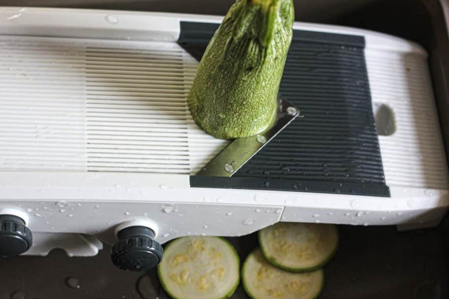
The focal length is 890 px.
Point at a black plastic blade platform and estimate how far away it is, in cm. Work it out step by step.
Location: (321, 126)
Opposite edges: (218, 24), (344, 192)
Span in the image = √((344 - 218)² + (192 - 24)²) = 210 px
Real span ≈ 13.1 cm
Depth = focal length · real span / span in the image = 890 · 13.1 / 210 = 55.5 cm
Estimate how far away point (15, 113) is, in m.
0.53
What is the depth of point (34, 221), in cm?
52.9
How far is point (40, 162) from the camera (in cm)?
51.5
